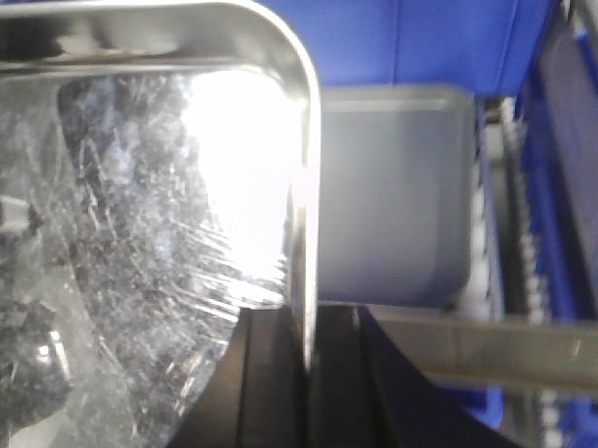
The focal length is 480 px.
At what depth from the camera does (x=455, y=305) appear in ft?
1.062

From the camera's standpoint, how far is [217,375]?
90 millimetres

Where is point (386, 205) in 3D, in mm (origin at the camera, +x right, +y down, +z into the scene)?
(70, -15, 383)

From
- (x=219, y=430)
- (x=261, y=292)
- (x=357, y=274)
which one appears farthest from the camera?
(x=357, y=274)

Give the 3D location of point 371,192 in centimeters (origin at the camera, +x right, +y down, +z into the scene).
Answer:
(6.0, -2.6, 39.5)

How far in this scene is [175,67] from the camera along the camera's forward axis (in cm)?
17.1

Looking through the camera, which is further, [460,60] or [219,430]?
[460,60]

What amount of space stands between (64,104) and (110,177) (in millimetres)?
36

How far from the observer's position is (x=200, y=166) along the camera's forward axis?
0.169 meters

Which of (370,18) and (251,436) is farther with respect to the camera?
(370,18)

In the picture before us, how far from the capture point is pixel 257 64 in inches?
6.50

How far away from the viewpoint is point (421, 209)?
37.7 centimetres

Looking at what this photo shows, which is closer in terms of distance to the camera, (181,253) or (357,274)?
(181,253)

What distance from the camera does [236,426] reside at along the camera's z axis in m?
0.077

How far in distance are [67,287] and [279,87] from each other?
0.110m

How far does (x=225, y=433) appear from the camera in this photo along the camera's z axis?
0.246 ft

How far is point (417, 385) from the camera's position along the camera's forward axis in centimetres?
8.1

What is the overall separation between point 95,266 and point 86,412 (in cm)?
5.3

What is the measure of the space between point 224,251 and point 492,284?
0.230m

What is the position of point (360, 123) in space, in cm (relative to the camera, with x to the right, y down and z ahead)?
(6.0, -9.8, 46.3)

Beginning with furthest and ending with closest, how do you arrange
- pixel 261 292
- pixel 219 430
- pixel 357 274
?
pixel 357 274 > pixel 261 292 > pixel 219 430

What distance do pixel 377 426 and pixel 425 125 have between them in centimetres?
40.5
